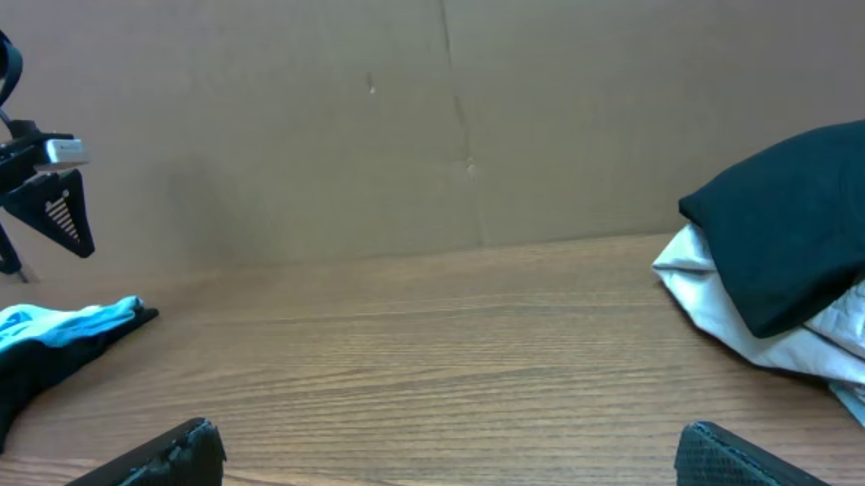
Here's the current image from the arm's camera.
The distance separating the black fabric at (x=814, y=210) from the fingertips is 12.2 in.
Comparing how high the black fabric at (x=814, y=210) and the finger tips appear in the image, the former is higher.
